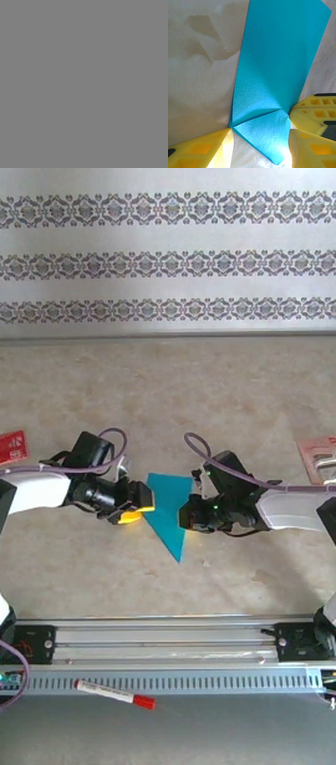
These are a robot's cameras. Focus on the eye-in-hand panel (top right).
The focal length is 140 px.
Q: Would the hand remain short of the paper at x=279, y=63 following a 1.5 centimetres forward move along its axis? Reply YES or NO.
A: YES
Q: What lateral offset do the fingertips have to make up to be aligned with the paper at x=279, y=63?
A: 1.4 centimetres right
